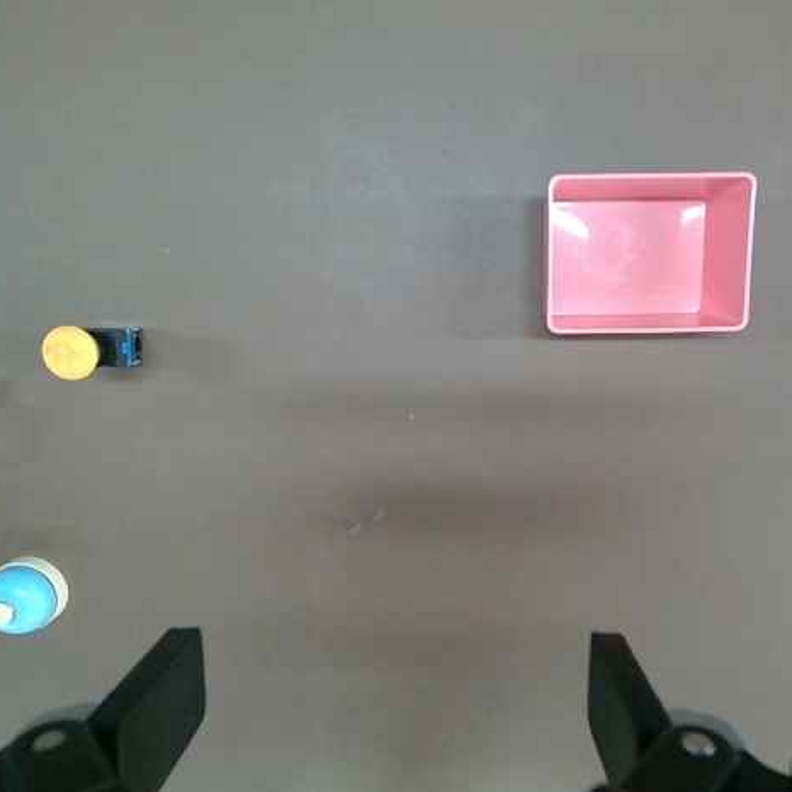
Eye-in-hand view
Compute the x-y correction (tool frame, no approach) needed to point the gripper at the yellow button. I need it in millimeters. 255mm to the left and 65mm up
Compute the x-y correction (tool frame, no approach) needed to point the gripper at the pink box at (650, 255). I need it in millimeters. 178mm to the right and 141mm up
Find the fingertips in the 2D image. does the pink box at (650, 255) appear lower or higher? higher
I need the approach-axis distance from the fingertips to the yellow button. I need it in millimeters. 315mm
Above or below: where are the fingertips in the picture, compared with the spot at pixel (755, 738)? above
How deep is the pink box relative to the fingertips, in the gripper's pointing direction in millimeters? 381mm
